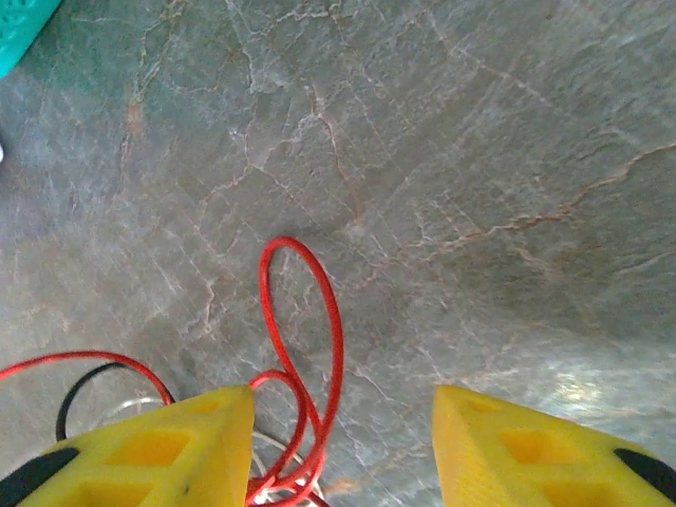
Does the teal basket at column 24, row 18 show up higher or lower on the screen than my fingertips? higher
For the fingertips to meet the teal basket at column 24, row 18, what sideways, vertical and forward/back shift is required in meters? 0.116 to the left, 0.083 up and 0.103 forward
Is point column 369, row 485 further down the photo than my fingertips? yes
